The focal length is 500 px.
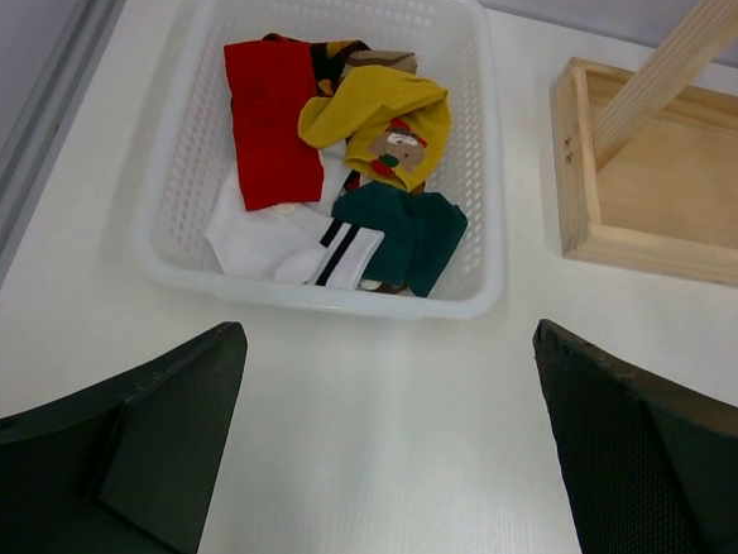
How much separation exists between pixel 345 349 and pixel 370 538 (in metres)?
0.148

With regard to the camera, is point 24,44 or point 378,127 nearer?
point 378,127

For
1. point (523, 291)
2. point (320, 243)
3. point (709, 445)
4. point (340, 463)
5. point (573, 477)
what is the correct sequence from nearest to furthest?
point (709, 445), point (573, 477), point (340, 463), point (320, 243), point (523, 291)

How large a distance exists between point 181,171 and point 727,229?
1.919ft

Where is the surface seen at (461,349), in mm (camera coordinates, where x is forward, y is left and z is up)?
(448, -85, -66)

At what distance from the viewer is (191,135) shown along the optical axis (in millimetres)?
392

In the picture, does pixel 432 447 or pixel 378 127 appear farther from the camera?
pixel 378 127

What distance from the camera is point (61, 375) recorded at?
38.7 centimetres

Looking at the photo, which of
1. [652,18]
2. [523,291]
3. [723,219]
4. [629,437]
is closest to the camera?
[629,437]

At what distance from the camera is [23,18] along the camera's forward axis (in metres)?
0.488

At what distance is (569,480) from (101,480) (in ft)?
0.332

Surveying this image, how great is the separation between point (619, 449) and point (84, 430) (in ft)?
0.304

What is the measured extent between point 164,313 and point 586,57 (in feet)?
1.980

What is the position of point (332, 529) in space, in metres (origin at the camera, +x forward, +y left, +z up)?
(0.375, 0.027, -0.191)

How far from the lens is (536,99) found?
23.25 inches

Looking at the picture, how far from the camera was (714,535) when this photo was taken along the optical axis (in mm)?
66

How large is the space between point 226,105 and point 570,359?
0.421m

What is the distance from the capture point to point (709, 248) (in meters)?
0.476

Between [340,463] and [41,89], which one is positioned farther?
[41,89]

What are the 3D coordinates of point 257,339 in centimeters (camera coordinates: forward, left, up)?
(42.2, 9.5, -5.3)

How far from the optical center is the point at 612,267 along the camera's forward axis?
51.0cm

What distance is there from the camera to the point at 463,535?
0.387m

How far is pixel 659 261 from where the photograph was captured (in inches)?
19.26
